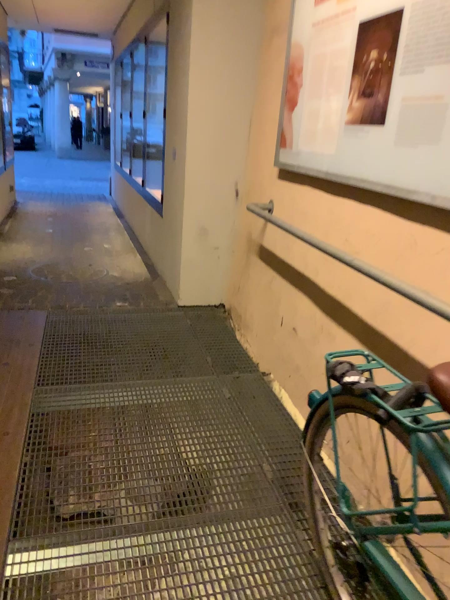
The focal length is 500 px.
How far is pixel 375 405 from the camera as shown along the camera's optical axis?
1.13 metres

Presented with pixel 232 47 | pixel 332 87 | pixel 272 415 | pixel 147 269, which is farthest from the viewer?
pixel 147 269

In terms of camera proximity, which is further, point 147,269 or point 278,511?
point 147,269

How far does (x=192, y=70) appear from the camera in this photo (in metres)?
3.23

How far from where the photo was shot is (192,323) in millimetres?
3461

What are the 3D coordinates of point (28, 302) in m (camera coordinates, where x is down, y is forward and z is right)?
(0.07, 3.62, -1.43)

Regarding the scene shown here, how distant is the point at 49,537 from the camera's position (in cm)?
161

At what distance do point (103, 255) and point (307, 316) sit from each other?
9.20ft

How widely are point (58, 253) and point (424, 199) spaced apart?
3.77 m

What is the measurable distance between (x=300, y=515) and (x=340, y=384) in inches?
27.6

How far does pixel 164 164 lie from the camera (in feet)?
13.6

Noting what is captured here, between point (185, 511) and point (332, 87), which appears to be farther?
point (332, 87)

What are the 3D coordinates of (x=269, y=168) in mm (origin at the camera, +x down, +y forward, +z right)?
(-768, 3055, 280)

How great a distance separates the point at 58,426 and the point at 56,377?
0.46m

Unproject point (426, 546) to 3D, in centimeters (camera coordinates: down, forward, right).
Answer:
(81, 158, 65)

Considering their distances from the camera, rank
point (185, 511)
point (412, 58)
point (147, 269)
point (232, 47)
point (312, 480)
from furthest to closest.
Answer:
point (147, 269) → point (232, 47) → point (185, 511) → point (412, 58) → point (312, 480)

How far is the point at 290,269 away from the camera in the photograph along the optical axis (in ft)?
8.86

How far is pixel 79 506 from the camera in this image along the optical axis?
5.69 ft

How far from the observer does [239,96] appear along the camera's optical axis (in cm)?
340

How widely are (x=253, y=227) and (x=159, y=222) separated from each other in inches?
46.9

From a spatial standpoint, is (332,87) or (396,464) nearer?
(396,464)

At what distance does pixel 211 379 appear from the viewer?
2693 millimetres

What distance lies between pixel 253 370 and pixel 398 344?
1212mm
